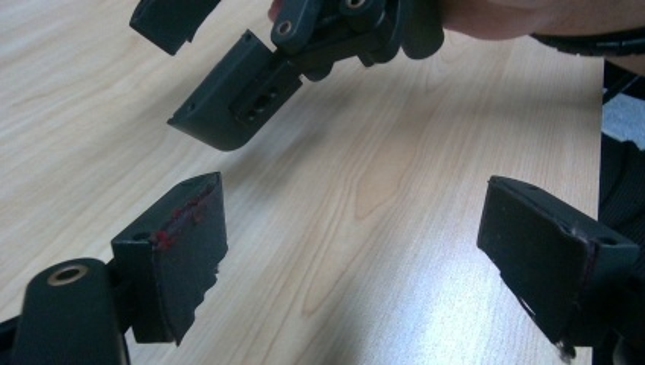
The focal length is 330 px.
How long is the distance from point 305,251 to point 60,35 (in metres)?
0.261

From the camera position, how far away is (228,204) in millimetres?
183

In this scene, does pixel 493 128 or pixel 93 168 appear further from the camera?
pixel 493 128

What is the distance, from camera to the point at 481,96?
0.257 m

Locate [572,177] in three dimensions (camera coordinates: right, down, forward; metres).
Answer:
(0.166, -0.004, 0.217)

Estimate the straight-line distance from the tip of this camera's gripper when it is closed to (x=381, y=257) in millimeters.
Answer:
70

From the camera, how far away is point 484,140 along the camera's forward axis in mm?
229

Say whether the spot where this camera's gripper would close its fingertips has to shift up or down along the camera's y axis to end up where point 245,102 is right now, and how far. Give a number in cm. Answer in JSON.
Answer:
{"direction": "up", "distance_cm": 3.2}

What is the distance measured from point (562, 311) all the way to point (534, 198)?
2.6cm

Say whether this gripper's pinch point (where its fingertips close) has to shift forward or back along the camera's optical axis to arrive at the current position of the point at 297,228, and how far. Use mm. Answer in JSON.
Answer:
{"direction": "forward", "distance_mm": 65}

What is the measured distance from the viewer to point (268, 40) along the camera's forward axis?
0.900 feet

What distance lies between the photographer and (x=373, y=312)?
0.156 meters

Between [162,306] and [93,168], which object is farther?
[93,168]

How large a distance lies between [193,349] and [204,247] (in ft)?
0.273

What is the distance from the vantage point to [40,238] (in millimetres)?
162

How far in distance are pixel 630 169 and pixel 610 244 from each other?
269 mm

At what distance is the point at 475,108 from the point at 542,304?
7.95 inches

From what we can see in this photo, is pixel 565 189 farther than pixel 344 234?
Yes

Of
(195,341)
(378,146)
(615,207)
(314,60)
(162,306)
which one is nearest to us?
(162,306)

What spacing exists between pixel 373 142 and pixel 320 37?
12.8cm

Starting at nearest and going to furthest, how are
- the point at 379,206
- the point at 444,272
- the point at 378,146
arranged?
1. the point at 444,272
2. the point at 379,206
3. the point at 378,146

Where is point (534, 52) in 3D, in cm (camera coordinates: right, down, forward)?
(19.4, -11.9, 29.9)

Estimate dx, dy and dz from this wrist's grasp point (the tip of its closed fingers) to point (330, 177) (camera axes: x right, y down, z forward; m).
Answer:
(-0.005, -0.011, 0.086)

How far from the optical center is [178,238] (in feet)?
0.236

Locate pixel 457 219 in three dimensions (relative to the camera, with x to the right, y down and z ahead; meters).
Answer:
(0.078, 0.021, 0.190)

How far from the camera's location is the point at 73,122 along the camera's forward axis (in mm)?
206

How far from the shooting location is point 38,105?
212 millimetres
